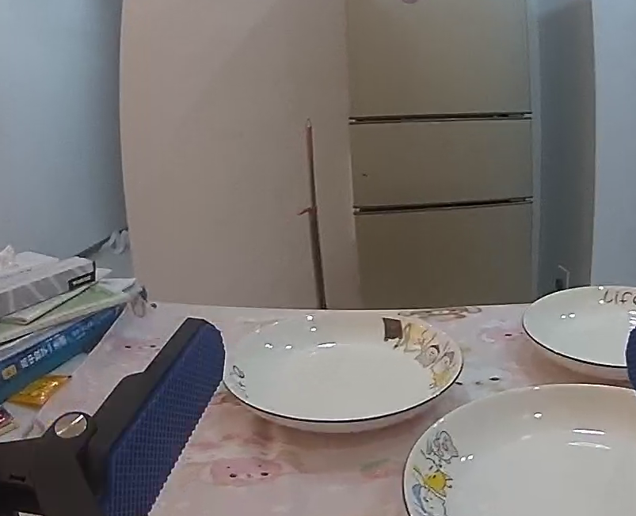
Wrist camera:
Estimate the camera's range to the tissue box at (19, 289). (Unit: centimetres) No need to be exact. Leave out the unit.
48
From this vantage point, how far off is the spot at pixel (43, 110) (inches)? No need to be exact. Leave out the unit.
113
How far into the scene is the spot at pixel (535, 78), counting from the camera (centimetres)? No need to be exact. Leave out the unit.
172
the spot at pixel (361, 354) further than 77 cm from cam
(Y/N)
N
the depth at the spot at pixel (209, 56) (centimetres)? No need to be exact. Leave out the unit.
173
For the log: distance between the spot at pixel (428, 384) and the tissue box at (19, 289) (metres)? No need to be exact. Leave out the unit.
0.44
